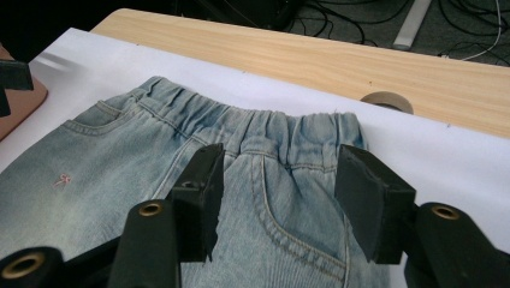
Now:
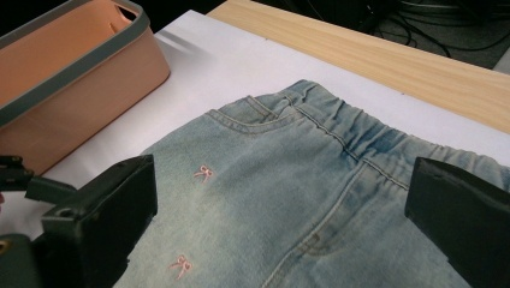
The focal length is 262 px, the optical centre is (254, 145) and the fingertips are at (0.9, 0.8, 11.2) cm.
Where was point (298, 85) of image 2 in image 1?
[146, 82]
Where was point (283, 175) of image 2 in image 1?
[127, 166]
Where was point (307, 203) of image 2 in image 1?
[142, 185]
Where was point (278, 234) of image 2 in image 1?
[115, 218]
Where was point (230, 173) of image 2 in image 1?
[81, 174]
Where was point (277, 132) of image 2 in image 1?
[120, 128]
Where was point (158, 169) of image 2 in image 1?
[18, 188]
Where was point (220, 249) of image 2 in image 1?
[69, 244]
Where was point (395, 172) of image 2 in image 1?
[215, 141]
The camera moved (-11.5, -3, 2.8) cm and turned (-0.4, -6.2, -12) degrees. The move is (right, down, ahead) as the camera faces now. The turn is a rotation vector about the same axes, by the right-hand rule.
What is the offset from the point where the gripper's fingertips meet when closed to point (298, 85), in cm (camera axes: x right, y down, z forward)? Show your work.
Match in image 1: (146, 82)
Lens distortion: small
Without the rotation = (146, 82) rotated by (0.4, 6.2, 12) degrees = (192, 65)
Disparity in x = 192 − 298 = -106 px
Pixels from centre = 192 − 254 = -62 px
Depth = (focal length × move right − pixels from centre × move ahead) ÷ disparity = (262 × (-11.5) − (-62) × 2.8) ÷ (-106) = (-3013 − (-173.6)) ÷ (-106) = -2839.4 ÷ (-106) = 26.8 cm
Right of the camera = (x − centre x) × depth ÷ focal length = (298 − 254) × 26.8 ÷ 262 = 4.5 cm
Down from the camera = (y − centre y) × depth ÷ focal length = (85 − 145) × 26.8 ÷ 262 = -6.1 cm
Offset = (right, down, depth) − fingertips = (4.5, -6.1, 26.8) − (0.9, 0.8, 11.2) = (3.6, -6.9, 15.6) cm
Is that point where the fingertips would close? no
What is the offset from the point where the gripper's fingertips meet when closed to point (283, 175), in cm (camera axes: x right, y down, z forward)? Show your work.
Match in image 1: (127, 166)
Lens distortion: small
Without the rotation = (127, 166) rotated by (0.4, 6.2, 12) degrees = (159, 140)
Disparity in x = 159 − 283 = -124 px
Pixels from centre = 159 − 254 = -95 px
Depth = (focal length × move right − pixels from centre × move ahead) ÷ disparity = (262 × (-11.5) − (-95) × 2.8) ÷ (-124) = (-3013 − (-266)) ÷ (-124) = -2747 ÷ (-124) = 22.2 cm
Right of the camera = (x − centre x) × depth ÷ focal length = (283 − 254) × 22.2 ÷ 262 = 2.5 cm
Down from the camera = (y − centre y) × depth ÷ focal length = (175 − 145) × 22.2 ÷ 262 = 2.5 cm
Offset = (right, down, depth) − fingertips = (2.5, 2.5, 22.2) − (0.9, 0.8, 11.2) = (1.6, 1.7, 11.0) cm
Is that point where the fingertips would close? no
